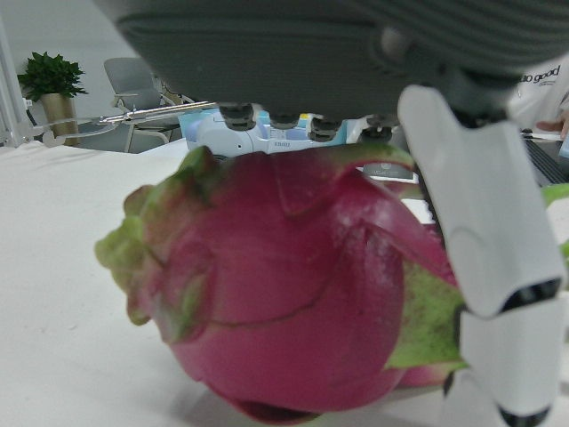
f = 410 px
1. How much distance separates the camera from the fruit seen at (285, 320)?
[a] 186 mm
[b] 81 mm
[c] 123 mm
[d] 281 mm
c
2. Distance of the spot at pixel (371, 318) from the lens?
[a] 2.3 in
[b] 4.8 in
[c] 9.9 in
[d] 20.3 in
b
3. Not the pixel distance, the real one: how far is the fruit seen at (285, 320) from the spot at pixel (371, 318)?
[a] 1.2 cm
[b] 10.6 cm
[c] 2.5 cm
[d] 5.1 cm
c
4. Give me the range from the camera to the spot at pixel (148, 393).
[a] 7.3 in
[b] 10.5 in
a
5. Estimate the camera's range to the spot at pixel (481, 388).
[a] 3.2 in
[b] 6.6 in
a
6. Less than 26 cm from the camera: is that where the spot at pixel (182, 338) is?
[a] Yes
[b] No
a
